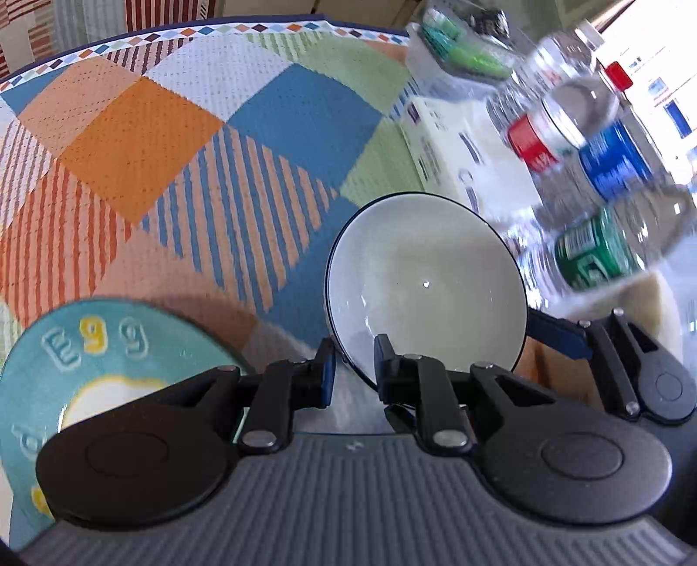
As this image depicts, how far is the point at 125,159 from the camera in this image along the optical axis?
20.9 cm

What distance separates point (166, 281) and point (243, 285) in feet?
0.182

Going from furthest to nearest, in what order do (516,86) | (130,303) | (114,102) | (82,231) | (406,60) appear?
(406,60) > (516,86) > (114,102) > (82,231) > (130,303)

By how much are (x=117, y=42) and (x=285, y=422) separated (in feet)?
1.445

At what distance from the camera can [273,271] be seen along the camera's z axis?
0.741 ft

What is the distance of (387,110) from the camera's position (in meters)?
0.318

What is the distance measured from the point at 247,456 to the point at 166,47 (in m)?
0.395

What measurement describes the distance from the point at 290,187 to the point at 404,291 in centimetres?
13.2

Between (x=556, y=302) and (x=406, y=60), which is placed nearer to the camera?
(x=556, y=302)

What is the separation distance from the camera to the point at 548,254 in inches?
10.03

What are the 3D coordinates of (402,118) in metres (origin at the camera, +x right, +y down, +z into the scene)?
(0.050, -0.151, 0.297)

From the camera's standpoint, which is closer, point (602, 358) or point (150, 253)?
point (602, 358)

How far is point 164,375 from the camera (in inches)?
6.17

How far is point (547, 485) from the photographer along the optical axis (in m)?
0.040

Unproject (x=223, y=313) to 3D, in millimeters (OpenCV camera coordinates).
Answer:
(-86, 29, 205)

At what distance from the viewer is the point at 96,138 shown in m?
0.203

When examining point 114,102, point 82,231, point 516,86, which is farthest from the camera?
point 516,86

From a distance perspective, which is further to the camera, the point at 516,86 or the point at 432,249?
the point at 516,86

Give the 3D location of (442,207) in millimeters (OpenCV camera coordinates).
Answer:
(50, -35, 172)

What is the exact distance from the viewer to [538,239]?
281 mm

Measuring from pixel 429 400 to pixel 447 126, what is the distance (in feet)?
0.847

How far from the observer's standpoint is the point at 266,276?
22.3 centimetres

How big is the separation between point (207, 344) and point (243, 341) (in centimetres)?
5.1
